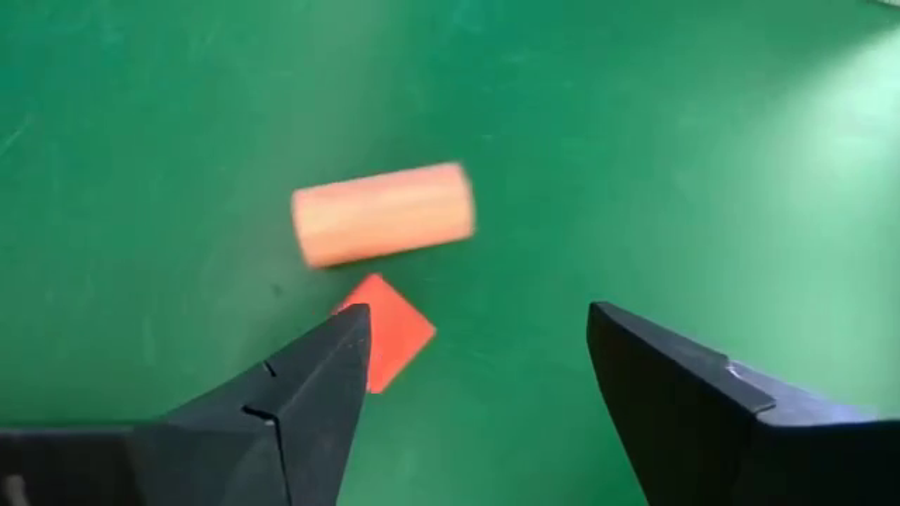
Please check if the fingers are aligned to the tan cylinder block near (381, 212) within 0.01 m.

no

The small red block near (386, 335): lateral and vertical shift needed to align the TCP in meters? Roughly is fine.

left 0.03 m, then down 0.03 m

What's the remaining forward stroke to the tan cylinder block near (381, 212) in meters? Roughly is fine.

0.06 m

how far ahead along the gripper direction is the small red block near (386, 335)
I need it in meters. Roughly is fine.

0.05 m

